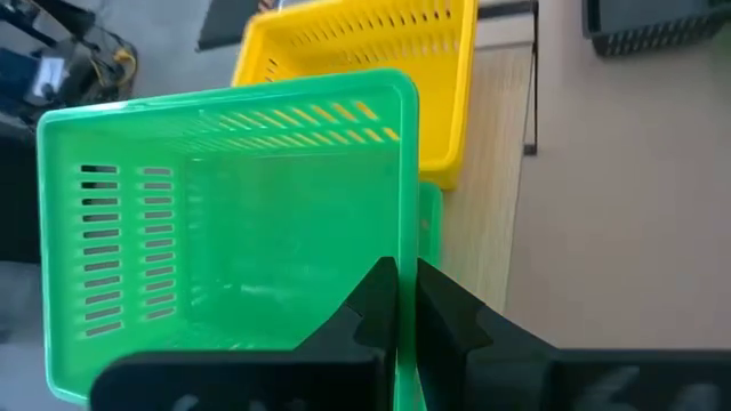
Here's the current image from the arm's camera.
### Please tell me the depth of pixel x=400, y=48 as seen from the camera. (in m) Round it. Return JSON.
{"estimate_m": 0.26}

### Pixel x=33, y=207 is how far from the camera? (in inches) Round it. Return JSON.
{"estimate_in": 75}

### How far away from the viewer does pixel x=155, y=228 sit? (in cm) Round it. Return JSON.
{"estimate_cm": 19}

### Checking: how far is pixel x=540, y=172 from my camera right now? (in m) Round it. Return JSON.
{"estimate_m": 0.36}

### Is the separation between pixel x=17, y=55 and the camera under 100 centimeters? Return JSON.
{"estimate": false}

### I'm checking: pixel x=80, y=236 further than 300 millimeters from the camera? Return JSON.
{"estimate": false}

